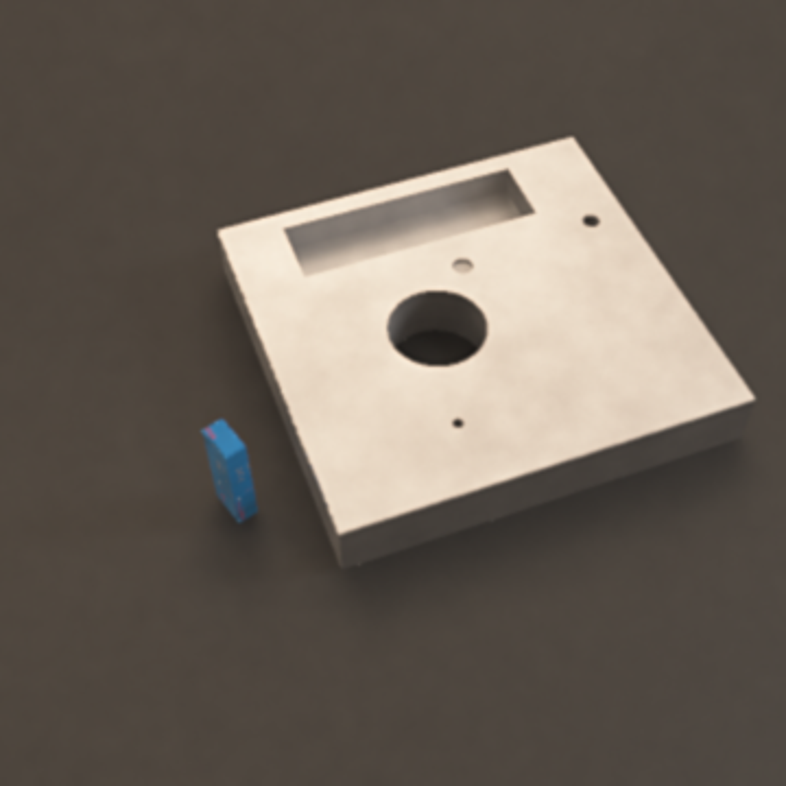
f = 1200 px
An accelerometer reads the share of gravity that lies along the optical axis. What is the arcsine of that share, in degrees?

53

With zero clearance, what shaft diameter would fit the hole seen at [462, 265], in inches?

0.5

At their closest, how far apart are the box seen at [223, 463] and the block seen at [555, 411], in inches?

1.1

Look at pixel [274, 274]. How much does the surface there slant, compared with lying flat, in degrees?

0

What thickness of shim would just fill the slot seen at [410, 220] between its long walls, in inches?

1.5

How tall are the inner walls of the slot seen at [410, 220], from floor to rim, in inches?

0.7

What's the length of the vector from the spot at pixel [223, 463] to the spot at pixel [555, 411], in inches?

6.3

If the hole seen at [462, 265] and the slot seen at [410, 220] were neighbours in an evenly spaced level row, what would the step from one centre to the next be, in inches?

1.7

